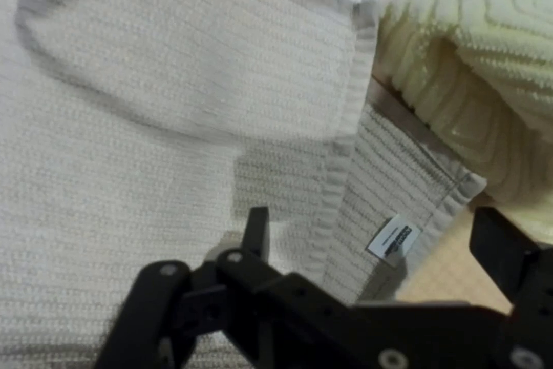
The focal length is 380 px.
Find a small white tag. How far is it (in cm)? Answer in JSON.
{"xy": [389, 246], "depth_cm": 20.3}
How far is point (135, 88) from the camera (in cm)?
14.9
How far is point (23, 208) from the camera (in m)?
0.138
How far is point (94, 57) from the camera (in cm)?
14.2
